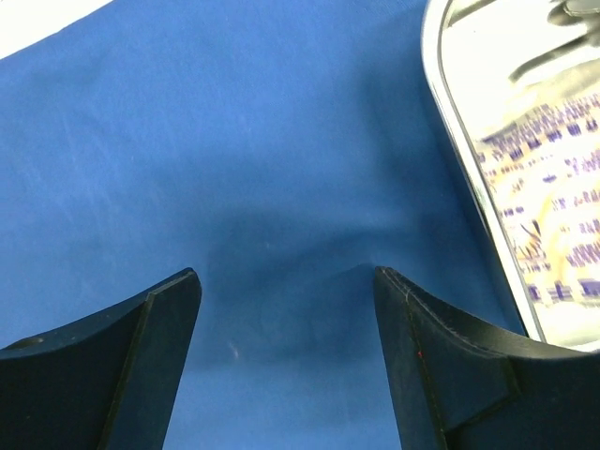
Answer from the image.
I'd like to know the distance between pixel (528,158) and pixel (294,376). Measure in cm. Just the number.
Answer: 13.3
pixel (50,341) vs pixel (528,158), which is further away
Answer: pixel (528,158)
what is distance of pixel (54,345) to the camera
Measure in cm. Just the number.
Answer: 7.1
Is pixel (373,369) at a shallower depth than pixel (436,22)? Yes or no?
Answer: No.
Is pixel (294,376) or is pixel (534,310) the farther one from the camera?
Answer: pixel (294,376)
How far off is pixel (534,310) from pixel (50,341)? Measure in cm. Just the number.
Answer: 15.3
